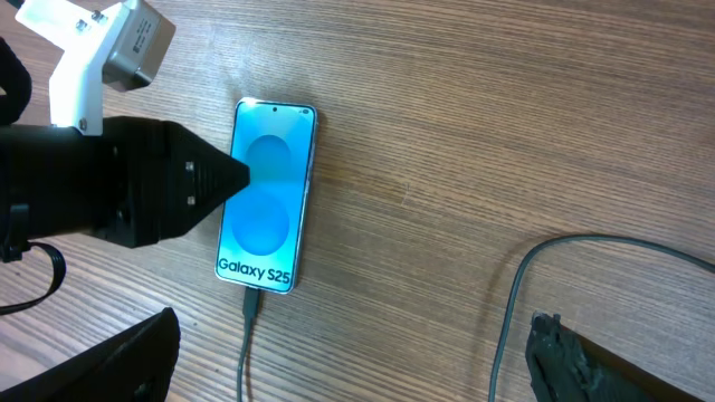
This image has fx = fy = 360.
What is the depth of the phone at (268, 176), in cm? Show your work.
Actual span ≈ 14.4 cm
Opposite edges: (254, 286), (278, 103)
Span in pixels = √((278 - 254)² + (286 - 103)²) = 185 px
Distance = focal length × actual span / span in pixels = 360 × 14.4 / 185 = 28.0 cm
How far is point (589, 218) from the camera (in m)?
0.241
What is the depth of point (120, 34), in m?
0.183
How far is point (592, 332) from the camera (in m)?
0.242
